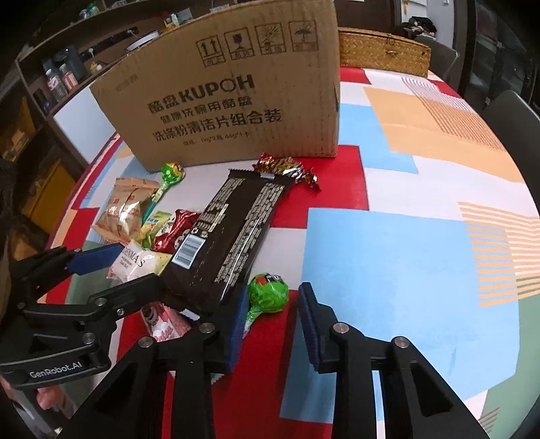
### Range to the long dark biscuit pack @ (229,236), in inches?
Maybe 5.2 inches.

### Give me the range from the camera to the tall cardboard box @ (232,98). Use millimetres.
Roughly 138 millimetres from the viewpoint.

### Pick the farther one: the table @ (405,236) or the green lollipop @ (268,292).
That's the table.

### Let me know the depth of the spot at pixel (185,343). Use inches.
Looks like 2.6 inches.

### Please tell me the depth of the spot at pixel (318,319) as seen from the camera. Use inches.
3.3 inches.

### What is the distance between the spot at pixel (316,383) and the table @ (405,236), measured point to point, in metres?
~0.122 metres

